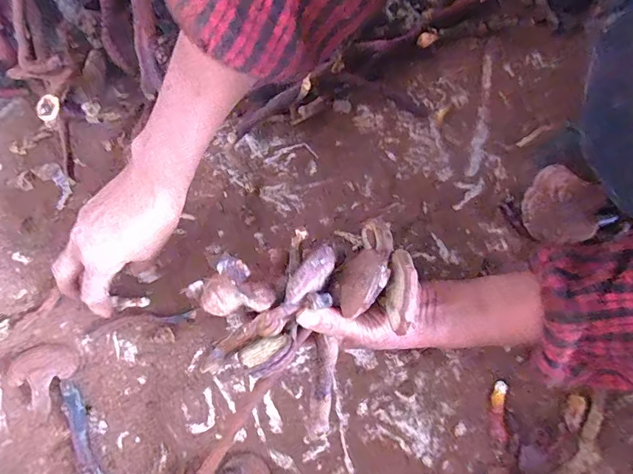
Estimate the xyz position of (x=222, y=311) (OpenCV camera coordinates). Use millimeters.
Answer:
(-70, 55, 301)

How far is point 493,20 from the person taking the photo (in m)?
0.499

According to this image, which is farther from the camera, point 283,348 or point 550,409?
point 550,409

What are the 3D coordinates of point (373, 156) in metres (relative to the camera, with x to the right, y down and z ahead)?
(0.063, -0.089, 0.449)

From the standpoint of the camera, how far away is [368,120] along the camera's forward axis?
46.1 cm

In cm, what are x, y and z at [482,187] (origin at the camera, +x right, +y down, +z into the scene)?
(18.0, -5.4, 44.2)

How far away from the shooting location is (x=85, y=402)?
36.4cm

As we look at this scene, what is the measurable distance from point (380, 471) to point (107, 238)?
0.303 m

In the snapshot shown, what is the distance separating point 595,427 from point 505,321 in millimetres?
159

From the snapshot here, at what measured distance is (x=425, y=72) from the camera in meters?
0.483

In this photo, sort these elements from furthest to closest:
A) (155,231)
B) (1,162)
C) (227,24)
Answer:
(1,162) → (155,231) → (227,24)

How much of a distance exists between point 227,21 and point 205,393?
0.308 m

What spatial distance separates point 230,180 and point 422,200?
207mm

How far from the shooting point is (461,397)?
0.380 metres

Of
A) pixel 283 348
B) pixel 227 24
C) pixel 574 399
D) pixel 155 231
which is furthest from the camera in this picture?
pixel 574 399

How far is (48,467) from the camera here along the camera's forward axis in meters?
0.352

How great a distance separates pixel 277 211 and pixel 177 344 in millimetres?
163

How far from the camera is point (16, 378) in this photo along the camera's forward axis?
355mm

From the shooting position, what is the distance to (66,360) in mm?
368

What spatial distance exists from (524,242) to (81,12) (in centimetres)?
47.8

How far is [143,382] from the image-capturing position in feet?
1.231

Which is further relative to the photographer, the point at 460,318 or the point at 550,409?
the point at 550,409

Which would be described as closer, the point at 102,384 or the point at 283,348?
the point at 283,348
